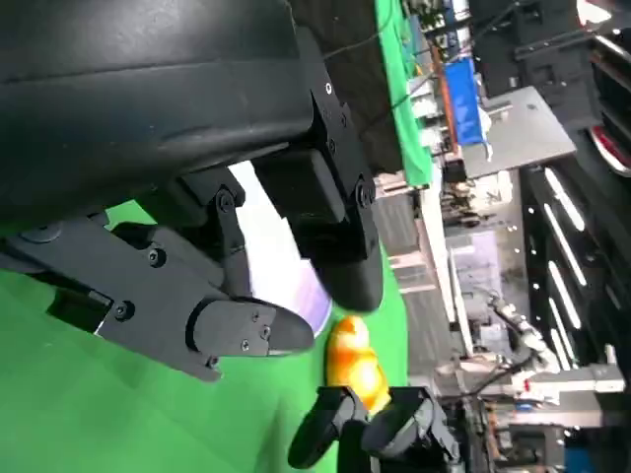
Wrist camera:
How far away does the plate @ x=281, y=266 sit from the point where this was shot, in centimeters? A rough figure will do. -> Roughly 33 cm.
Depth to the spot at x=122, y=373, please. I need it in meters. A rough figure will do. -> Roughly 0.17 m.
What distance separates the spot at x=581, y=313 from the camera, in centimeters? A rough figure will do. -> Roughly 496 cm.
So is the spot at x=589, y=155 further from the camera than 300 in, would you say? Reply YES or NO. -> NO.
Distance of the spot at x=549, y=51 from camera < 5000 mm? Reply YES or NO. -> YES.
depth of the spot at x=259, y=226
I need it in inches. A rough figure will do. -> Roughly 12 in.
